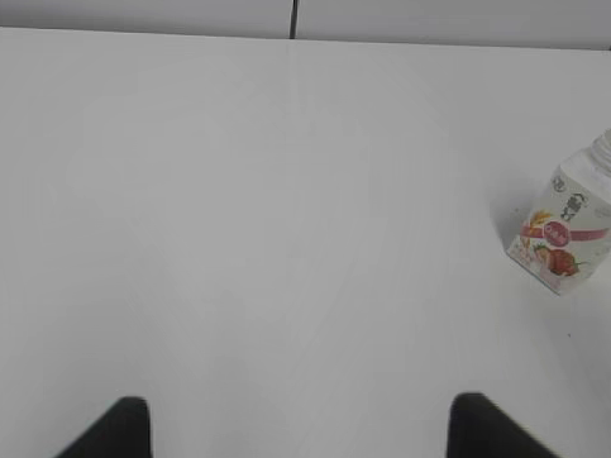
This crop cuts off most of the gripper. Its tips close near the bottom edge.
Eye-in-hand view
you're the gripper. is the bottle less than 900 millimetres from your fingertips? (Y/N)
Y
